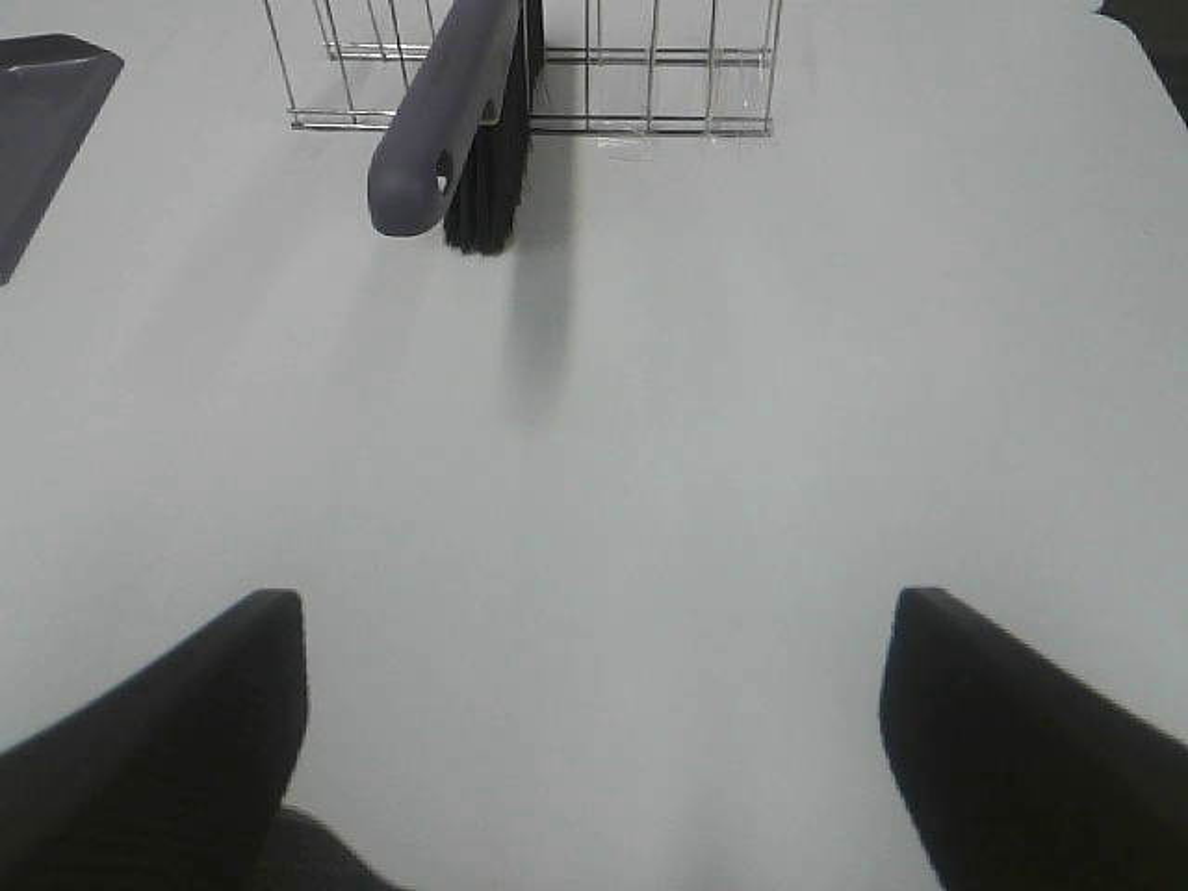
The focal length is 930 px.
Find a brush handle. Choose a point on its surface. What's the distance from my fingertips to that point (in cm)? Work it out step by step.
Where the fingertips would meet: at (595, 655), depth ≈ 12.0 cm
Brush handle: at (459, 82), depth ≈ 37.6 cm
Forward = object depth - fingertip depth = 37.6 - 12.0 = 25.6 cm
Right of the fingertips ≈ -5.5 cm
Down from the fingertips ≈ -16.5 cm
Distance = sqrt(forward^2 + right^2 + down^2) = sqrt(25.6^2 + (-5.5)^2 + (-16.5)^2) = 30.9 cm
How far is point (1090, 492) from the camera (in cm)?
40.9
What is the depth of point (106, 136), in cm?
58.2
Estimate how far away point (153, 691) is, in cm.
8.9
